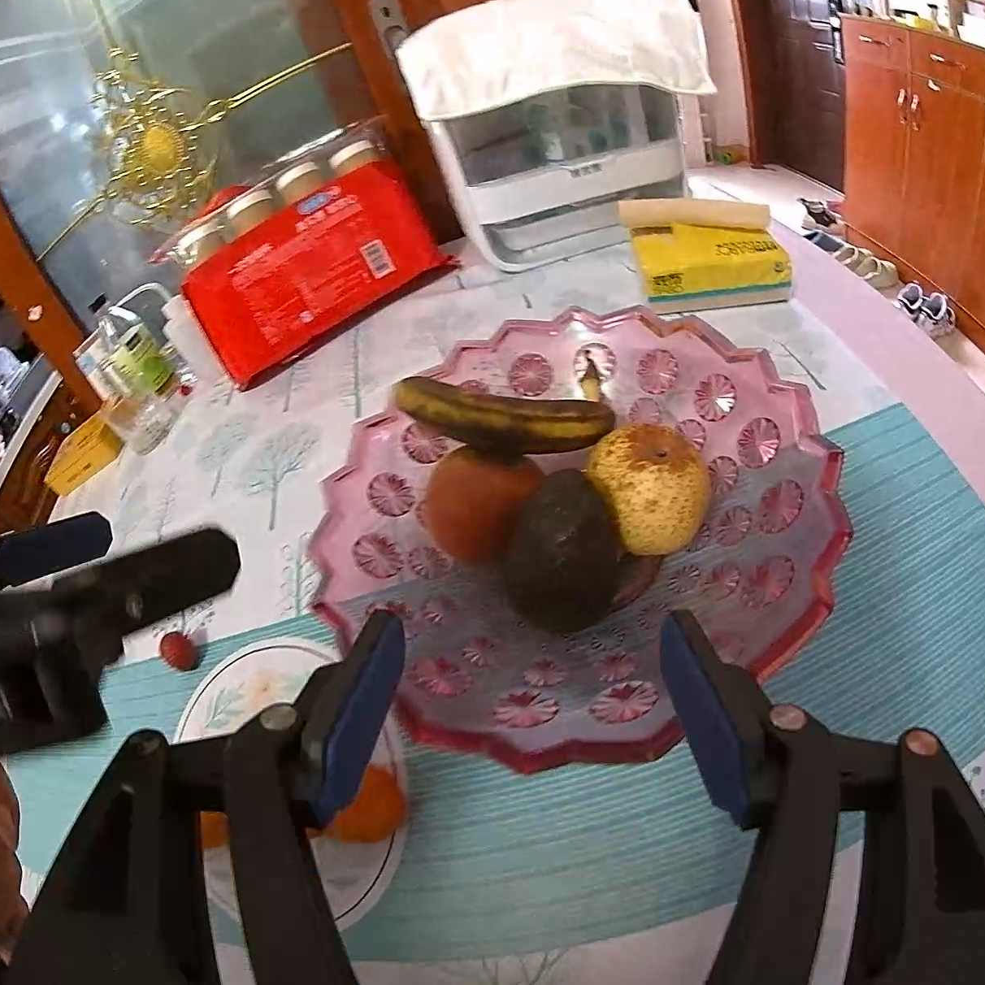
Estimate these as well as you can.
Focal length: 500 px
If pixel rows were numbered from the bottom of the photo upward, which of the red-orange round fruit at pixel 477,495 or the stray red fruit at pixel 179,653 would sit on a lower-numbered row?
the stray red fruit
The stray red fruit at pixel 179,653 is not as close as the dark avocado to which side edge of the photo, right or left?
right
Taking error as where the robot ended minus where it should be, in image x increasing rightward: if it should be at the yellow pear-like fruit at pixel 653,476 but ended at the red-orange round fruit at pixel 477,495, is the error negative or positive?
negative
From the camera, which is not to the right of the other, the stray red fruit at pixel 179,653 or the dark avocado?
the stray red fruit
